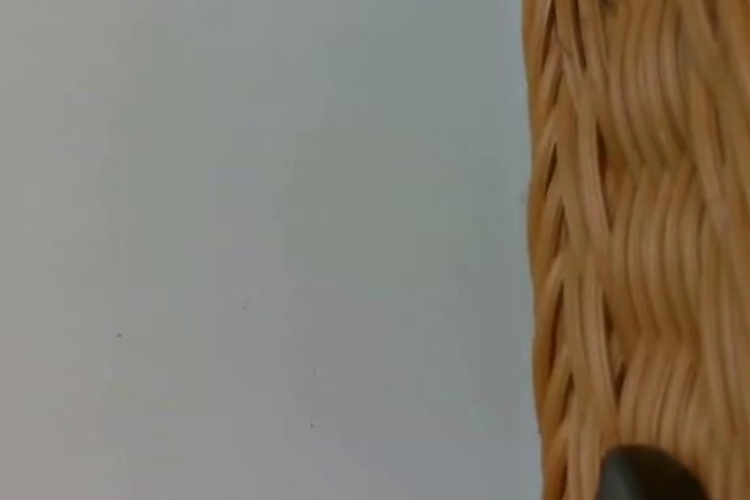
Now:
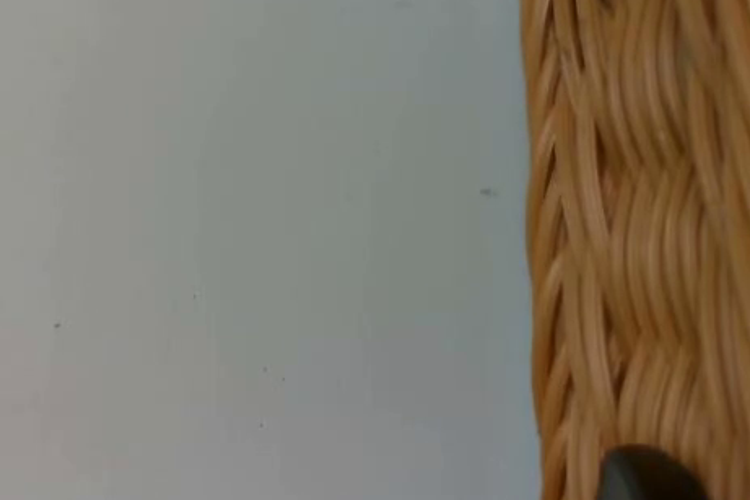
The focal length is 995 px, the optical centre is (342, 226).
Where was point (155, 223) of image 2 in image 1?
[211, 238]
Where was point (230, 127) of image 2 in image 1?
[279, 145]
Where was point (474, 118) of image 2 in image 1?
[515, 127]
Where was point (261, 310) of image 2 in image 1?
[313, 317]
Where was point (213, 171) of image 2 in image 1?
[265, 187]
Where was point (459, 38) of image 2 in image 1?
[498, 50]
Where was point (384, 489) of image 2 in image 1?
[438, 487]
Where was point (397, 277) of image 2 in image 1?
[444, 283]
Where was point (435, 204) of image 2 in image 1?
[479, 211]
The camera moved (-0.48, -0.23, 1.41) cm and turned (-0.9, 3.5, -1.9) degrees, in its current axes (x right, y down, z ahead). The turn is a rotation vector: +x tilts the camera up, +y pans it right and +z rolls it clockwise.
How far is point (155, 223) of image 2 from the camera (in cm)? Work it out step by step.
Same point in image 1: (211, 238)
Lens distortion: small
Corrected for the turn = (211, 238) rotated by (0.9, -3.5, 1.9) degrees = (149, 217)
Parallax in x = 149 − 155 = -6 px, too small to triangulate
Estimated depth ≈ 28.3 cm
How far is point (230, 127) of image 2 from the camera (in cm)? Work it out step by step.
Same point in image 1: (279, 145)
Lens distortion: small
Corrected for the turn = (279, 145) rotated by (0.9, -3.5, 1.9) degrees = (221, 126)
Parallax in x = 221 − 230 = -9 px, too small to triangulate
Estimated depth ≈ 30.0 cm
